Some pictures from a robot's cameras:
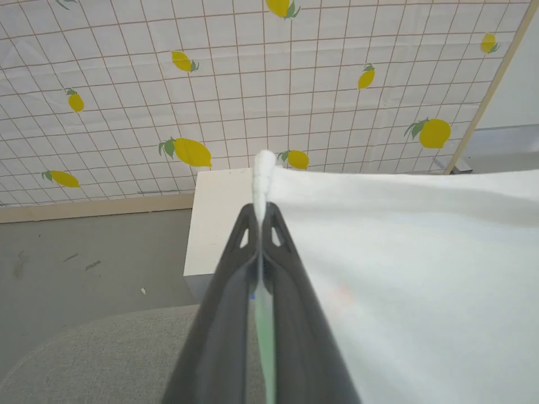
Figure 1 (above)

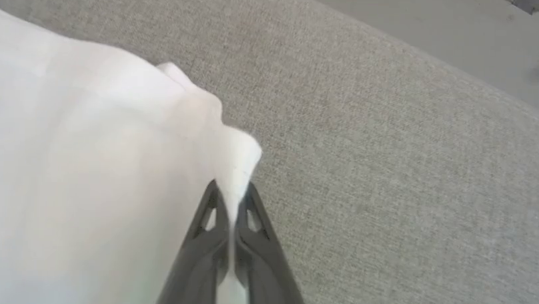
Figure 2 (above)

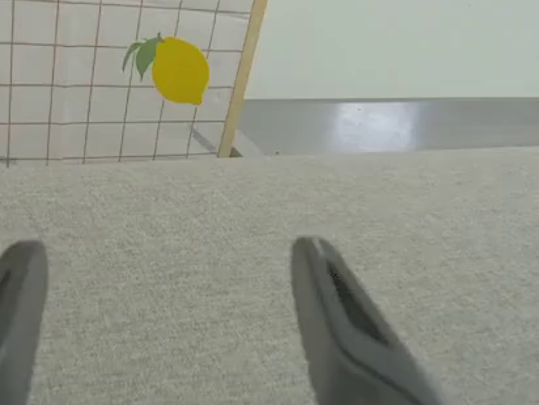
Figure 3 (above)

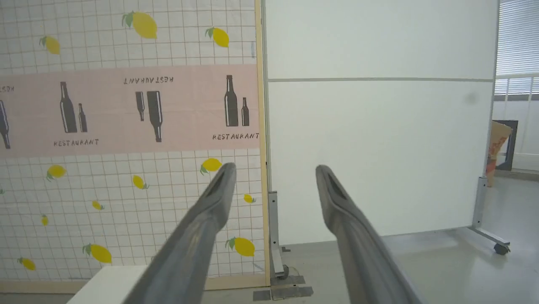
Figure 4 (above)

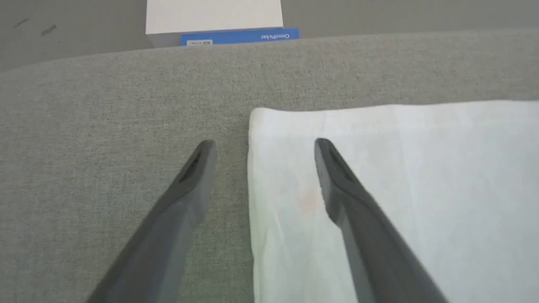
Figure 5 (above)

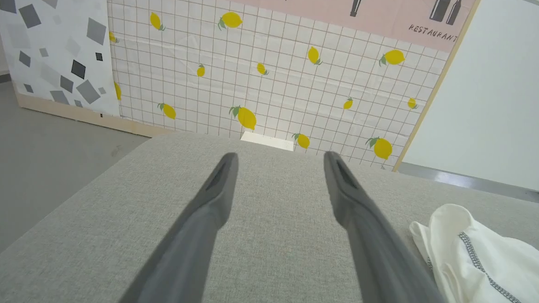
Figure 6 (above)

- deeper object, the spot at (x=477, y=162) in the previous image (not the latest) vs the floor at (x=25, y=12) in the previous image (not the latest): the floor at (x=25, y=12) in the previous image (not the latest)
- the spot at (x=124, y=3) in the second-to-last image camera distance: 58.8cm
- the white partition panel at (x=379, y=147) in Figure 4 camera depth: 98.0cm
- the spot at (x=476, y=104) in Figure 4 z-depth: 96.7cm
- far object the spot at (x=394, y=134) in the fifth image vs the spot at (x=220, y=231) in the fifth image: the spot at (x=394, y=134) in the fifth image
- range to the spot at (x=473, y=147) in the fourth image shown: 100.5cm
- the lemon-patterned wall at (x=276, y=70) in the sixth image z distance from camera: 84.9cm
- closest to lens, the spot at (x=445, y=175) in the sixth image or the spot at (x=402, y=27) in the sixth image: the spot at (x=402, y=27) in the sixth image
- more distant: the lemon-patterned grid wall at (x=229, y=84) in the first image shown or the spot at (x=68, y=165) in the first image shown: the spot at (x=68, y=165) in the first image shown
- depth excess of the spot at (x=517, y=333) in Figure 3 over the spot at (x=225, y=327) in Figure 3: 3.2cm
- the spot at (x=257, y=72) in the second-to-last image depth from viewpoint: 18.1cm
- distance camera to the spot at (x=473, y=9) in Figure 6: 68.8cm
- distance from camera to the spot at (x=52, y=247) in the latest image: 21.3cm
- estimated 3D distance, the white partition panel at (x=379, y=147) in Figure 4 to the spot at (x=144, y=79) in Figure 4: 103.1cm
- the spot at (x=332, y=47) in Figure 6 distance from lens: 79.1cm
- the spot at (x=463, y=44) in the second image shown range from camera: 55.9cm
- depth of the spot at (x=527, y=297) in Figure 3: 24.9cm
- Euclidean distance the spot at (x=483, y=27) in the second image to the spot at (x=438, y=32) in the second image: 8.0cm
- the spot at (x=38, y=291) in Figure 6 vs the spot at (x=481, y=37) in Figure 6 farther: the spot at (x=481, y=37) in Figure 6
